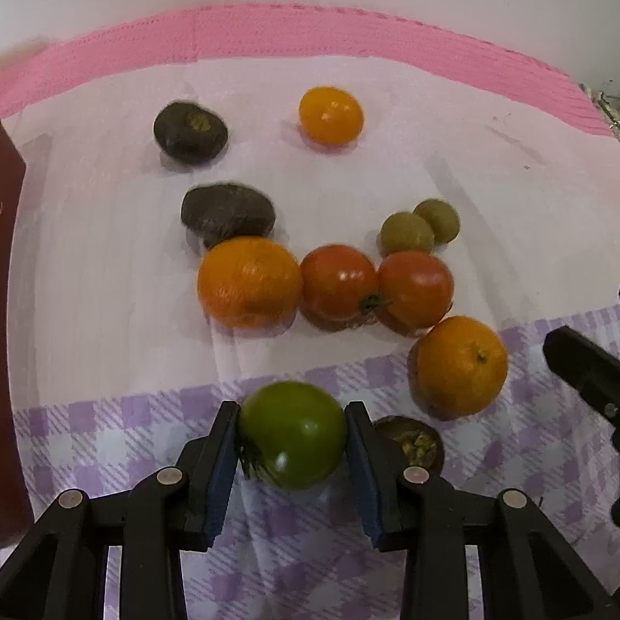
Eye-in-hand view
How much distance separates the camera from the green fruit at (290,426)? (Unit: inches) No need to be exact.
4 in
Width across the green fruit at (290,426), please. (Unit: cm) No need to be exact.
4 cm
